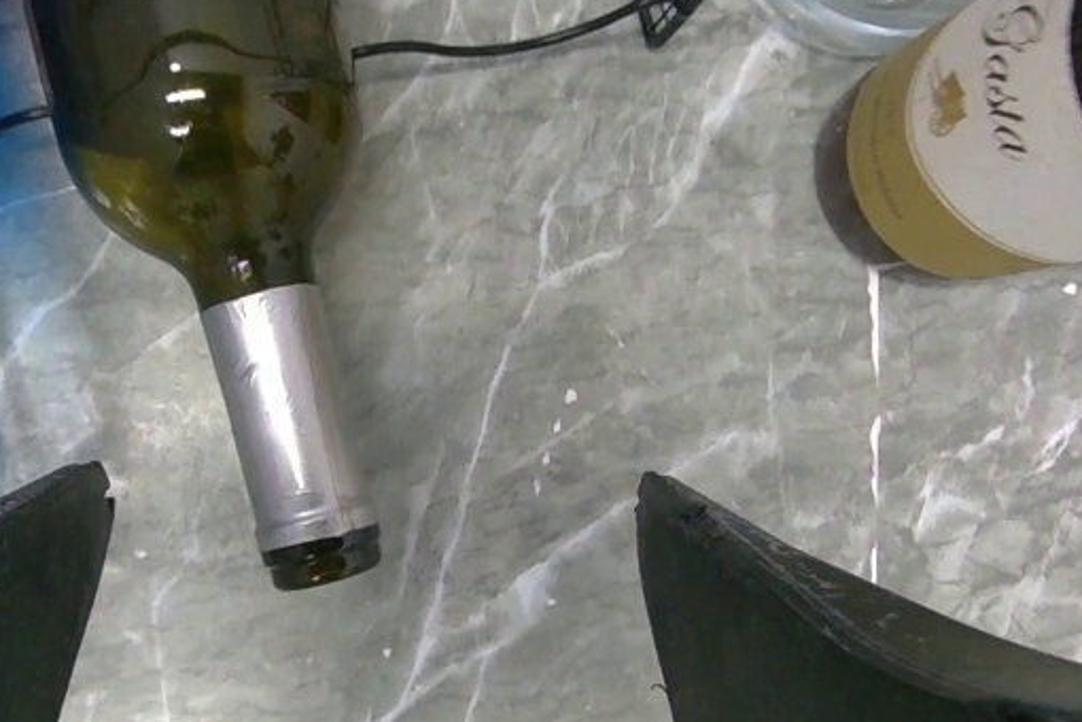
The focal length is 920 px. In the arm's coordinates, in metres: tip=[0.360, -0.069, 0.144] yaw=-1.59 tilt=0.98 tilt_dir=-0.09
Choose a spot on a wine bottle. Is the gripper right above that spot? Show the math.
Wine bottle: pixel (1074, 132)
Going straight down, the gripper lands at: (350, 484)
Gap right in the image: about 0.150 m
Gap up in the image: about 0.076 m
Image right, in the arm's axes = (cos(yaw), sin(yaw)) = (cos(-1.59), sin(-1.59)) = (-0.019, -1.000)
Image up, in the arm's axes = (-sin(yaw), cos(yaw)) = (1.000, -0.019)
Move = gap right * image right + gap up * image up = 0.150 * (-0.019, -1.000) + 0.076 * (1.000, -0.019) = (0.073, -0.151) m
Target = tip + move = (0.360, -0.069) + (0.073, -0.151) = (0.433, -0.220) m
Length of the move = sqrt(0.073^2 + (-0.151)^2) = 0.168 m
Lined up (within 0.02 m)? 0.168 >= 0.02, so no
